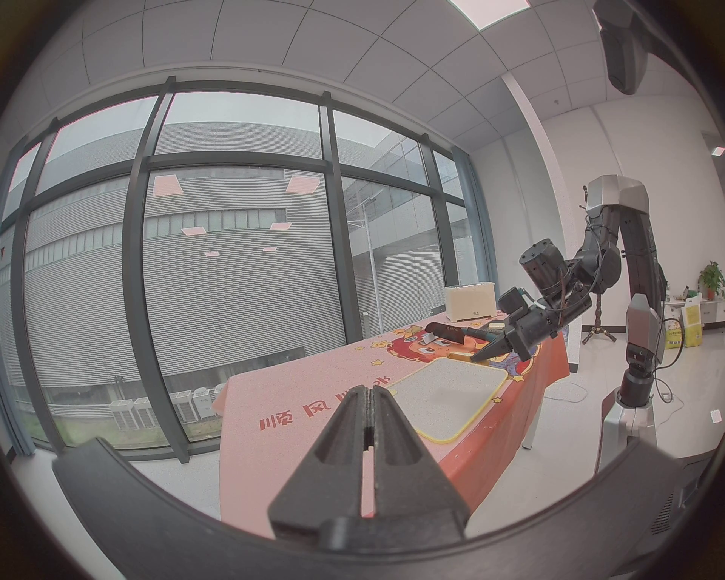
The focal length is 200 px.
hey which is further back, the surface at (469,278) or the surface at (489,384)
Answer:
That's the surface at (469,278).
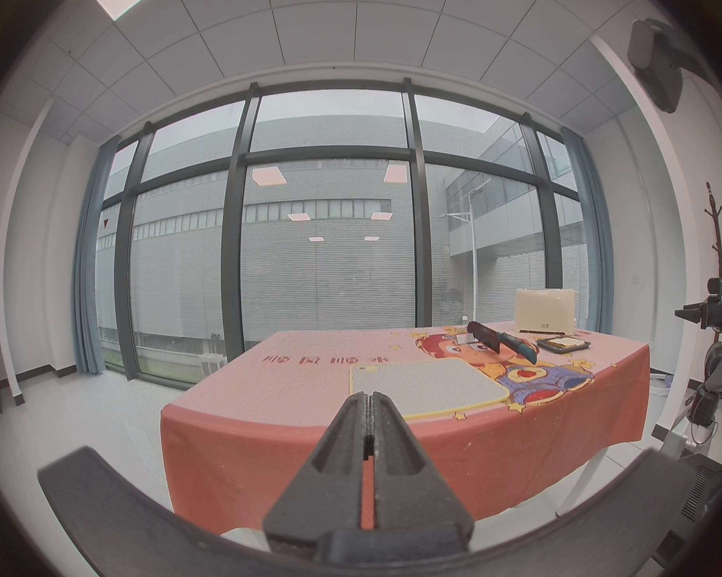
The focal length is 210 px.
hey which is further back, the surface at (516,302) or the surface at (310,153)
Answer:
That's the surface at (310,153).
